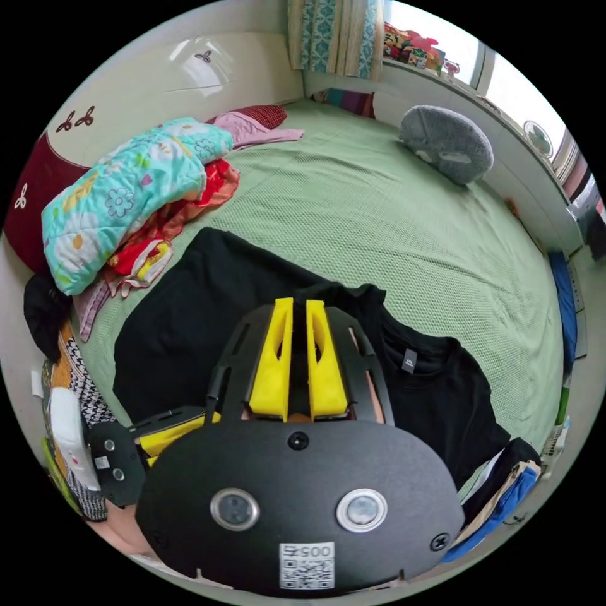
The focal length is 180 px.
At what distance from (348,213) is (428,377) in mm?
359

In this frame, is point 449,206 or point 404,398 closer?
point 404,398

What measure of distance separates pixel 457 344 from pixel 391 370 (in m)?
0.138

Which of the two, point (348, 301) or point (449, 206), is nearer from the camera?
point (348, 301)

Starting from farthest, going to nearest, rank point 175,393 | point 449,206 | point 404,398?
point 449,206
point 404,398
point 175,393

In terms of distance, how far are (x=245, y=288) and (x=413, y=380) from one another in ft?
0.976

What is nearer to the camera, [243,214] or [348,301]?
[348,301]

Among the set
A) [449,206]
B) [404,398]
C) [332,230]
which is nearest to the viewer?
[404,398]

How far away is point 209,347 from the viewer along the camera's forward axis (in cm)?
20.8

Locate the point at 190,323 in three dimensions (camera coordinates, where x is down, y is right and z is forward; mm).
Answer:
(25, -164, 222)

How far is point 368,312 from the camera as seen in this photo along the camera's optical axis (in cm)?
23.8

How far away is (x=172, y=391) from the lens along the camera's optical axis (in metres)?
0.193

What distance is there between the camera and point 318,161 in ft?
1.431

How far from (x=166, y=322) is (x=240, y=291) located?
0.425 ft

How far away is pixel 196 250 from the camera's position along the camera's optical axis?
262 millimetres

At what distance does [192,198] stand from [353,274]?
41.1 cm

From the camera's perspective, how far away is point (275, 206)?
36.9 centimetres

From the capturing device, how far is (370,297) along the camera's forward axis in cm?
23.8

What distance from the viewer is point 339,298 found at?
0.769 feet

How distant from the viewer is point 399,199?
0.383 m

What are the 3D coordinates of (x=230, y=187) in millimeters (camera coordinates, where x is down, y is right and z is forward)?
(-326, -204, 396)

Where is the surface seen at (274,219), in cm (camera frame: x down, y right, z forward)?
(-19.0, -6.6, 35.7)

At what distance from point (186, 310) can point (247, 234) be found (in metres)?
0.195
